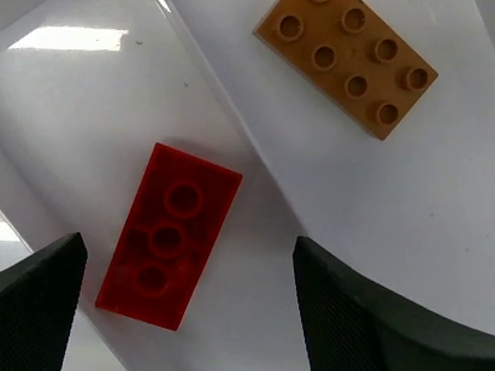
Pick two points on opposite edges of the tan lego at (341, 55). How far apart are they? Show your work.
Actual span: about 3.0 cm
Endpoints: (317, 85), (376, 15)
Span in pixels = sqrt((376 - 317)^2 + (85 - 15)^2) = 92 px
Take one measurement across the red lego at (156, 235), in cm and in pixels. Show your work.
Actual span: about 3.1 cm
Endpoints: (125, 223), (208, 255)
Span in pixels = sqrt((208 - 125)^2 + (255 - 223)^2) = 89 px
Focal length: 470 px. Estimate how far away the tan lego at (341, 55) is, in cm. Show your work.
Distance from the camera = focal length * actual span / span in pixels = 470 * 3.0 / 92 = 15.3 cm
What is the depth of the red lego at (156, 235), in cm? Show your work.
Distance from the camera = focal length * actual span / span in pixels = 470 * 3.1 / 89 = 16.4 cm
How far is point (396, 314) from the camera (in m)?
0.086
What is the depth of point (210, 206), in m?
0.162
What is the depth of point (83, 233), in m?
0.182
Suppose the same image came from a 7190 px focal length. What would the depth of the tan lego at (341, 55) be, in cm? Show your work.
Distance from the camera = focal length * actual span / span in pixels = 7190 * 3.0 / 92 = 234.5 cm
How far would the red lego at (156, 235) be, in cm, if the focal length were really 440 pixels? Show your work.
Distance from the camera = focal length * actual span / span in pixels = 440 * 3.1 / 89 = 15.3 cm
